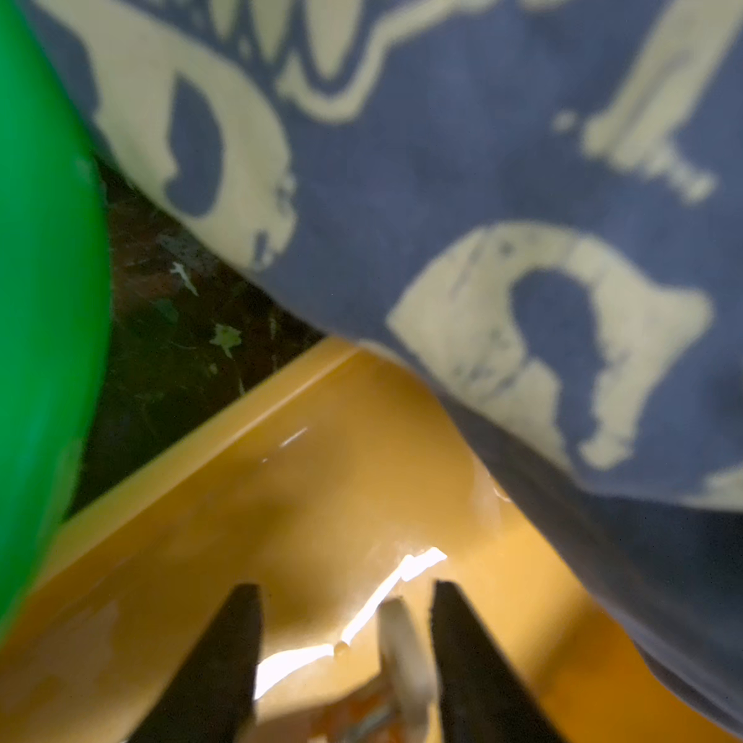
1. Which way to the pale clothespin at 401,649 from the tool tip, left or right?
right
